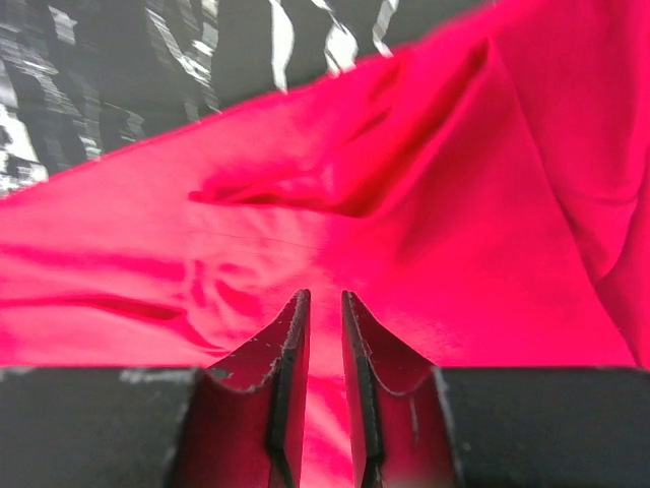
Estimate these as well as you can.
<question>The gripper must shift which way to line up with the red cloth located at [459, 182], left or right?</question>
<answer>right</answer>
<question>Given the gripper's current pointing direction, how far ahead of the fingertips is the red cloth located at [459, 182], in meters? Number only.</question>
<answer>0.033</answer>
